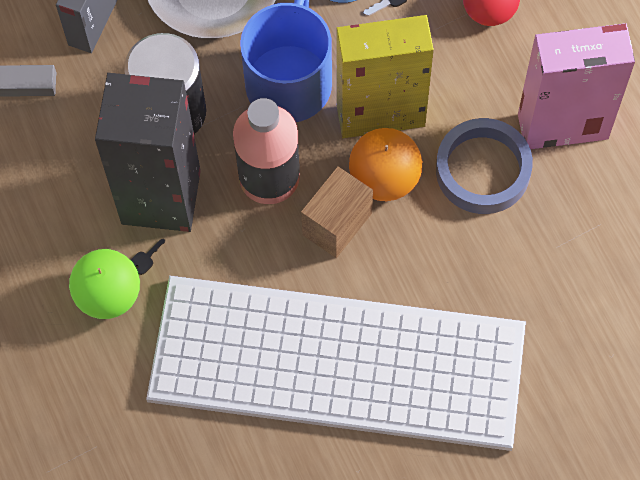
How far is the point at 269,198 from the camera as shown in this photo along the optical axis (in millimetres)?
1726

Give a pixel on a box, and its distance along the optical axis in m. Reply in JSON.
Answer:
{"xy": [575, 85], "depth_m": 1.633}

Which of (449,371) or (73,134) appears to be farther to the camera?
(73,134)

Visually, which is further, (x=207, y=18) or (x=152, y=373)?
(x=207, y=18)

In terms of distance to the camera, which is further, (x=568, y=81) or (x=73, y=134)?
(x=73, y=134)

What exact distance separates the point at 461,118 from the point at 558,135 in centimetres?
10.5

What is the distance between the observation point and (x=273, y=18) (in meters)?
1.743

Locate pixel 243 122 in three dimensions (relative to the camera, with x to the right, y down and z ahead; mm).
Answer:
(-74, -114, 1641)

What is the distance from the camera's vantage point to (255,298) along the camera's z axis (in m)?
1.683

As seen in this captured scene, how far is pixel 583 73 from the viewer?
1.611 meters

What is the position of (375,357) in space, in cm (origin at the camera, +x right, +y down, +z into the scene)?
(5.4, 11.5, 166.2)

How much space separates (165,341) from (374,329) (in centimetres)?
20.6

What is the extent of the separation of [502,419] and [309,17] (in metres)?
0.452

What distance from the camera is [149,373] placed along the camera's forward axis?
1.673 metres

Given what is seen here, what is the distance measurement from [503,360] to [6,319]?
496 mm

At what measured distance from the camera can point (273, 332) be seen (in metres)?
1.673

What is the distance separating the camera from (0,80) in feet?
5.823

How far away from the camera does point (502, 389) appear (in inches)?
64.79

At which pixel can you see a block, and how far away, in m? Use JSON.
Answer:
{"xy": [337, 212], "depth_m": 1.669}
